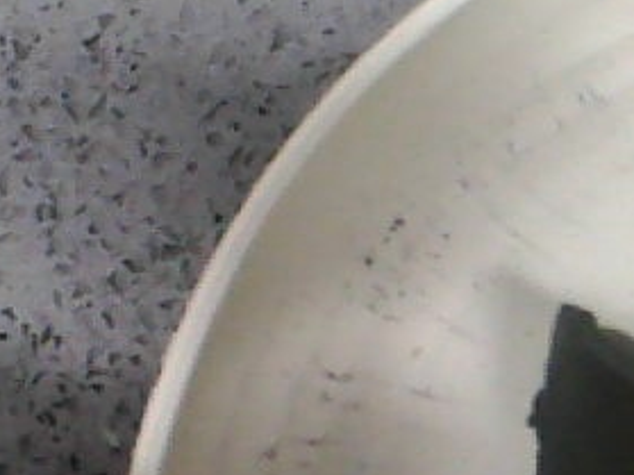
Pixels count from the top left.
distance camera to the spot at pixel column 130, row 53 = 6 inches
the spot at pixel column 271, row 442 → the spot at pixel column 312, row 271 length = 1 inch
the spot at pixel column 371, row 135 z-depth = 6 inches
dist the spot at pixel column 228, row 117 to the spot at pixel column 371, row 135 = 1 inch
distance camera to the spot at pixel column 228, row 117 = 6 inches
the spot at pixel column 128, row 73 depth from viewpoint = 6 inches
